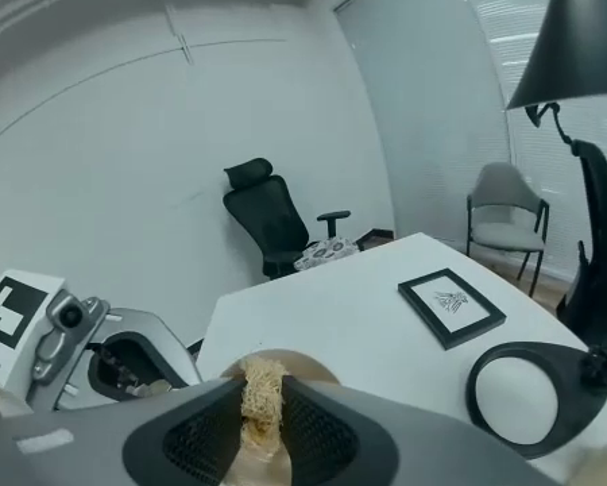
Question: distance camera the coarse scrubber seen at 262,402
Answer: 8.1 cm

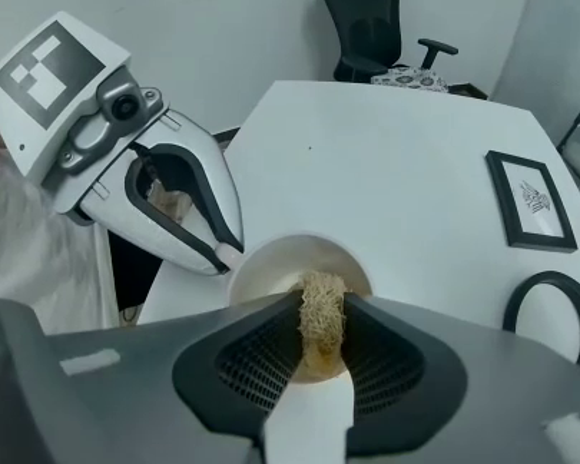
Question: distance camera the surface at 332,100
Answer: 34.2 cm

